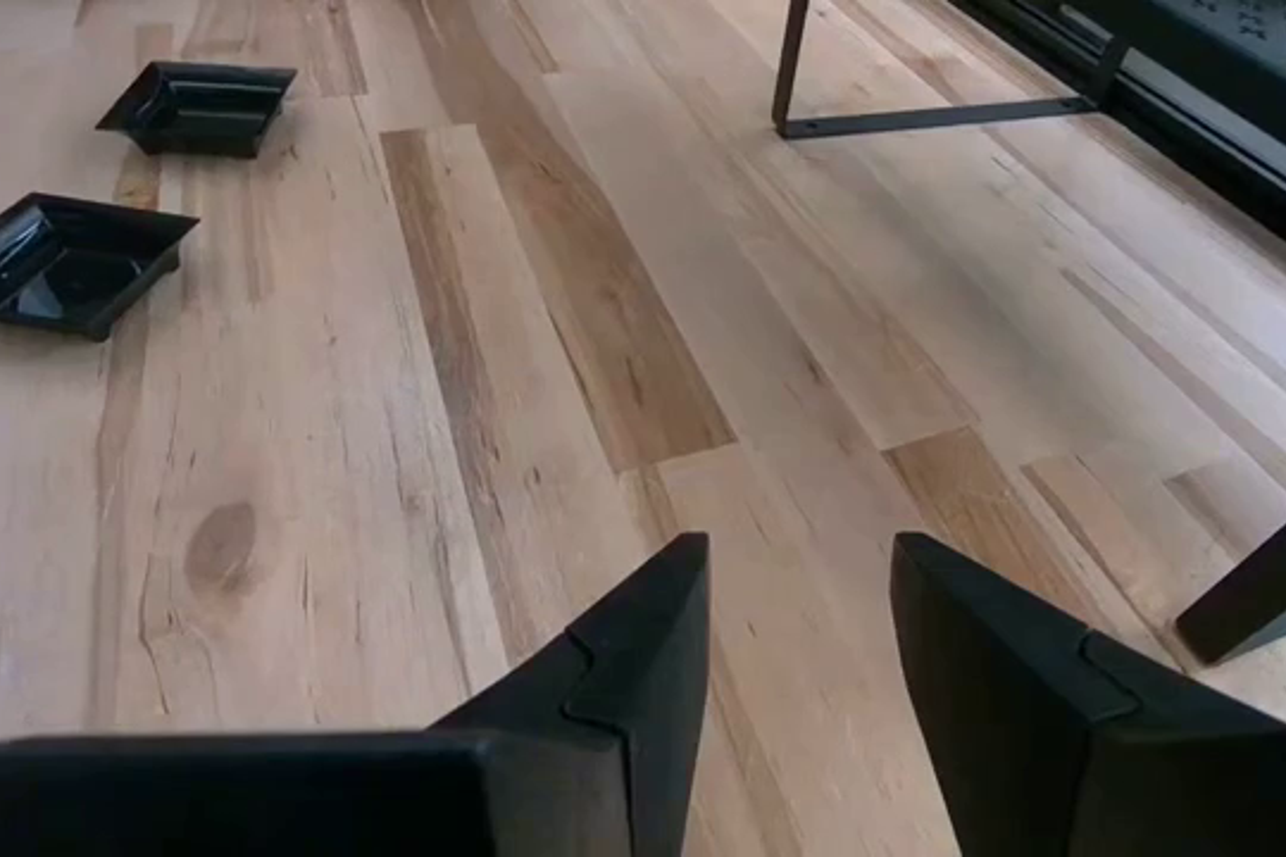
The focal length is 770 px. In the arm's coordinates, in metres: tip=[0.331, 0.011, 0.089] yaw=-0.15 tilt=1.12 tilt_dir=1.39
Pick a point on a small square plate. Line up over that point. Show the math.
Small square plate: pixel (65, 258)
Spot straight below the gripper: (769, 808)
Gap right in the picture ~ -0.251 m
Gap up in the picture ~ 0.172 m
Picture right, in the arm's axes = (cos(yaw), sin(yaw)) = (cos(-0.15), sin(-0.15)) = (0.989, -0.149)
Picture up, in the arm's axes = (-sin(yaw), cos(yaw)) = (0.149, 0.989)
Move = gap right * picture right + gap up * picture up = -0.251 * (0.989, -0.149) + 0.172 * (0.149, 0.989) = (-0.223, 0.208) m
Goal = tip + move = (0.331, 0.011) + (-0.223, 0.208) = (0.108, 0.219) m
Distance to move = sqrt((-0.223)**2 + 0.208**2) = 0.305 m
Lined up before moving (within 0.02 m)? 0.305 >= 0.02, so no
